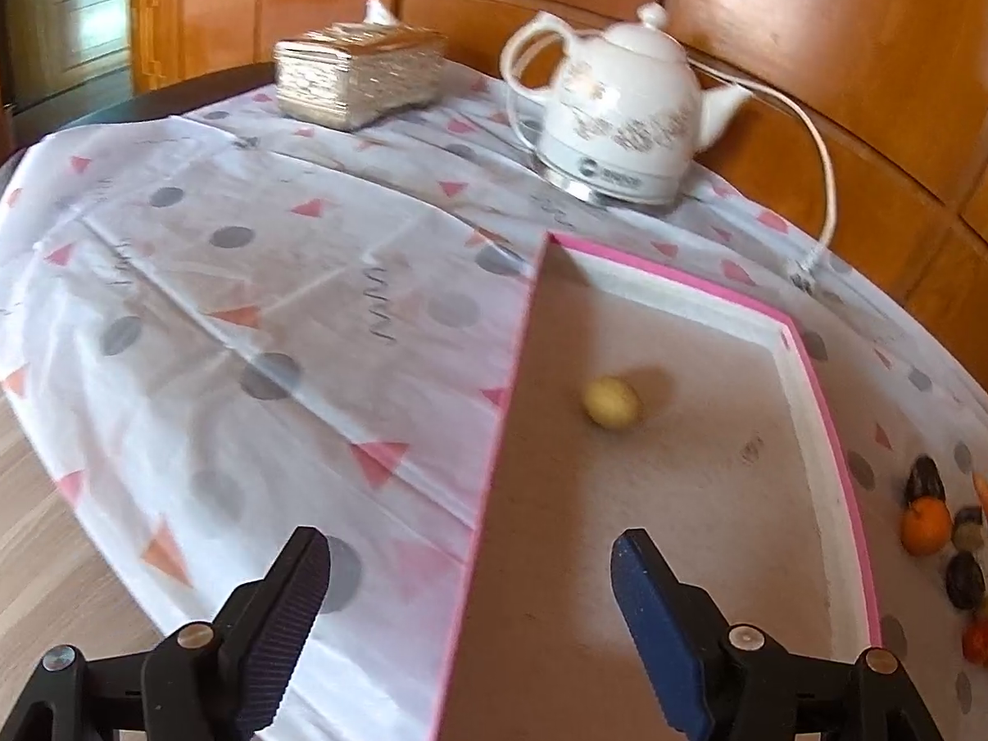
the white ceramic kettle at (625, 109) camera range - 35 centimeters
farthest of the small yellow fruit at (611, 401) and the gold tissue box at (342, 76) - the gold tissue box
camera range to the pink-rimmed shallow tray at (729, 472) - 23 centimeters
